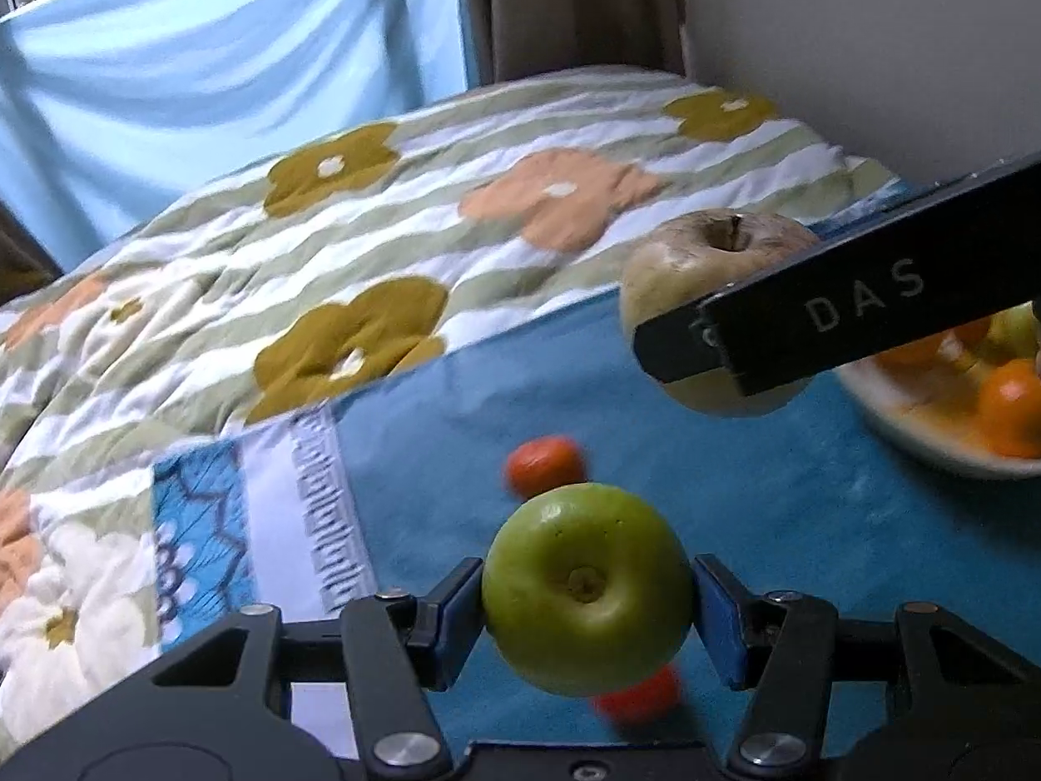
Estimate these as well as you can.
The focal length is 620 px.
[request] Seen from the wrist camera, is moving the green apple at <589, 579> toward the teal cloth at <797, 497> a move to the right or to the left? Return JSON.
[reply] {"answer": "right"}
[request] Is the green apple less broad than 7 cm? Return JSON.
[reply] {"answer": true}
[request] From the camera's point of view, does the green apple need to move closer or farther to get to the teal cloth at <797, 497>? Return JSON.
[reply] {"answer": "farther"}
